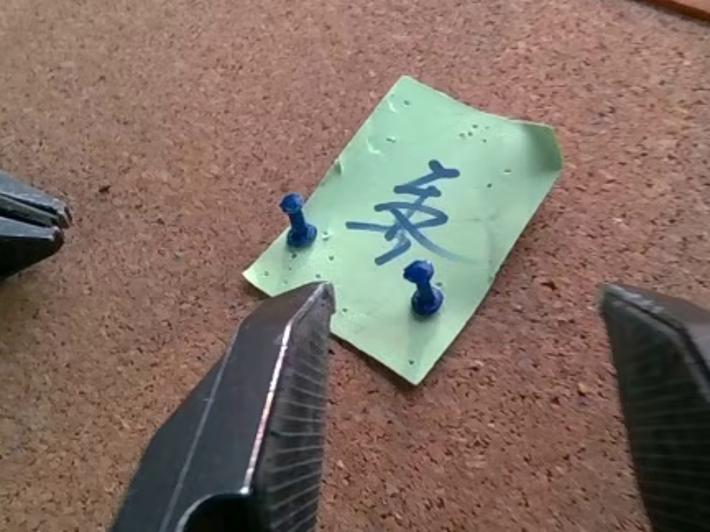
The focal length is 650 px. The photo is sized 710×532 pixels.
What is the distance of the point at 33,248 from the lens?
0.499 ft

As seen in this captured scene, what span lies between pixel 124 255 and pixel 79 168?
37 millimetres

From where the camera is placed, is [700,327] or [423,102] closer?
[700,327]

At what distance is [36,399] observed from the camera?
0.488 ft

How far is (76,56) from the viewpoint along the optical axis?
0.702ft

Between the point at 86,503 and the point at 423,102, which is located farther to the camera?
the point at 423,102

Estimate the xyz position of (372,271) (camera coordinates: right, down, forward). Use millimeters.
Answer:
(4, 1, 152)

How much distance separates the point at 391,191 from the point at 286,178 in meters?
0.029

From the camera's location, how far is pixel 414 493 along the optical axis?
0.123 metres

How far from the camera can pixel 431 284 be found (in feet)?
0.478

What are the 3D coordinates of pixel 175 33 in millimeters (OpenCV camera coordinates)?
(-58, -76, 212)

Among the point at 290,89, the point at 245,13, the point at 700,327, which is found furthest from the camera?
the point at 245,13

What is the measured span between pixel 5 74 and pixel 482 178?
0.527 ft

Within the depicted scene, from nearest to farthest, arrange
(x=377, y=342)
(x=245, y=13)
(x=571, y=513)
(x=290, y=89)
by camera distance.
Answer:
(x=571, y=513)
(x=377, y=342)
(x=290, y=89)
(x=245, y=13)

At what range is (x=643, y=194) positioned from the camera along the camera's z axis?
15.0 cm

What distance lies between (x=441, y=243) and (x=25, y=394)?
102mm

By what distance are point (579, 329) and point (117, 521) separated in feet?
0.337

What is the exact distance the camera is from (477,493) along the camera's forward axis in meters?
0.121

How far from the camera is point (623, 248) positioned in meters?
0.144

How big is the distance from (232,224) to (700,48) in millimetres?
137

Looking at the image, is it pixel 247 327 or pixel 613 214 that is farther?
pixel 613 214

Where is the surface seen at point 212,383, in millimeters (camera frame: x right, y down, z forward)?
(-16, 13, 74)

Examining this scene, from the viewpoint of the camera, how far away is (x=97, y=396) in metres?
0.147
